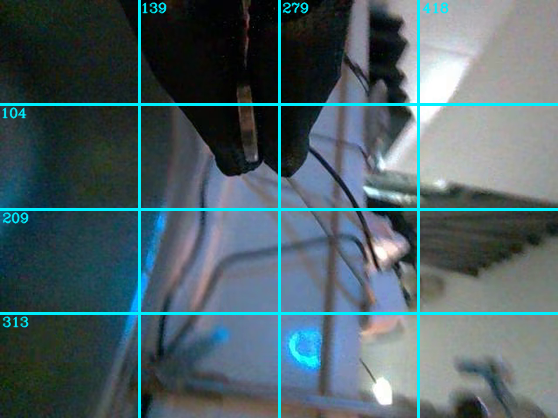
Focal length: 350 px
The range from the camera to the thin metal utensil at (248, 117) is 2.9 inches.
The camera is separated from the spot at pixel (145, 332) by 13.3 inches.
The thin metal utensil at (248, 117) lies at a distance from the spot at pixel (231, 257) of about 15.4 inches.
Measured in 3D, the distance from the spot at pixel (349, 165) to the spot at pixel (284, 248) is 6.9 inches.
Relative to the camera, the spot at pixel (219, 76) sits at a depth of 2.6 inches.
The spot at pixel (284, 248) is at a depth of 18.4 inches.
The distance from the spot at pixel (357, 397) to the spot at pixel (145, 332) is 9.2 inches.
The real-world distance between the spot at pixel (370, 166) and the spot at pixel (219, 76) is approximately 20.1 inches.
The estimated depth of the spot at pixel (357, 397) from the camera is 14.7 inches.
